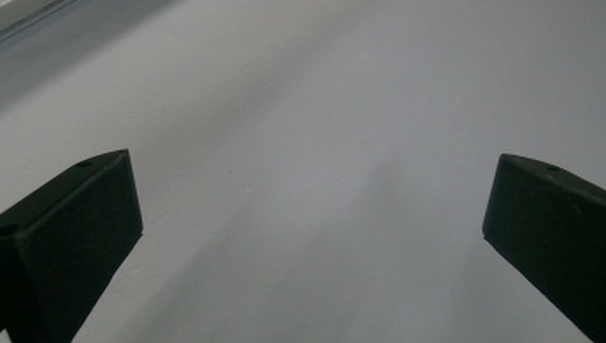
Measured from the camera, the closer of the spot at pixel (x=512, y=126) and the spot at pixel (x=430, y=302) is the spot at pixel (x=430, y=302).
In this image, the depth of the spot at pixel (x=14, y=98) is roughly 6 inches.
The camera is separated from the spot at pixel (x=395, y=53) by 7 inches.
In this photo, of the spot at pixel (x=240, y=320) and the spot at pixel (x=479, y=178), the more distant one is the spot at pixel (x=479, y=178).
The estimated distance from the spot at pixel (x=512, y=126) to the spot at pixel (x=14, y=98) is 9 inches.
